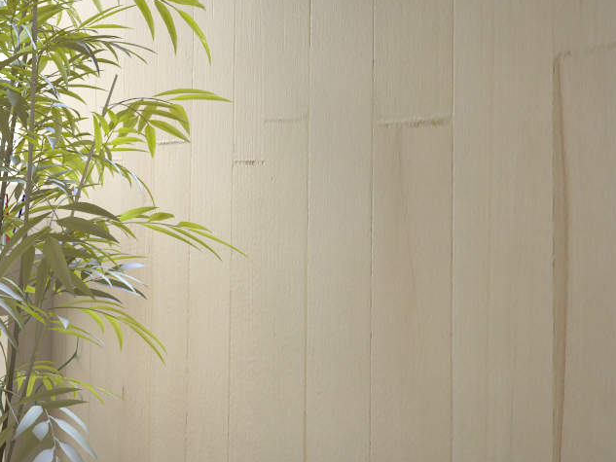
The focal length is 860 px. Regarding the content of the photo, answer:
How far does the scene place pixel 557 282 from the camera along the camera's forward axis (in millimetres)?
1151

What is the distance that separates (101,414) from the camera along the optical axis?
235cm

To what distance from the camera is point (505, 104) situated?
1208 millimetres

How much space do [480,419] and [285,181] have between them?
1.96 ft

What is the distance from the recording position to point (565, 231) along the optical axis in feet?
3.73

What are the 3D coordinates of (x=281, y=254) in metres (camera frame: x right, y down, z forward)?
(-0.05, 0.04, 1.66)

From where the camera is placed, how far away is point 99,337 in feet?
7.73

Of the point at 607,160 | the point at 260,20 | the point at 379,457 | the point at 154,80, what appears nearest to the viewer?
the point at 607,160

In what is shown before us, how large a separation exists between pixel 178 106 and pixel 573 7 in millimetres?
797

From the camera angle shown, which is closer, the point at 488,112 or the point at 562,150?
the point at 562,150

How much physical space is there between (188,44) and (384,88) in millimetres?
696

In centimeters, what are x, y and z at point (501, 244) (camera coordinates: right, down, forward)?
(27, 2, 122)

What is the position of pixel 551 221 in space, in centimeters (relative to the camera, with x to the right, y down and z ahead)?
(32, -1, 115)

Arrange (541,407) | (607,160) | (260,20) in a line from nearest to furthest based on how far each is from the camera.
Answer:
(607,160)
(541,407)
(260,20)

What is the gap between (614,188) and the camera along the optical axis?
1.07 meters

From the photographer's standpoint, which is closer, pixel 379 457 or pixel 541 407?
pixel 541 407

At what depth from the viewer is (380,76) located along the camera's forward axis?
1418mm

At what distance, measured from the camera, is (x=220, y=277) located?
6.05ft

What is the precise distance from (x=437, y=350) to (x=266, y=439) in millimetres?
521

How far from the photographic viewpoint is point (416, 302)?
137 centimetres

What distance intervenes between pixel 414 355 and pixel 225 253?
0.59 metres

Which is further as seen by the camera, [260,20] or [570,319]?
[260,20]

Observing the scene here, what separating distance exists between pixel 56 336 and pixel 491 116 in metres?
1.78
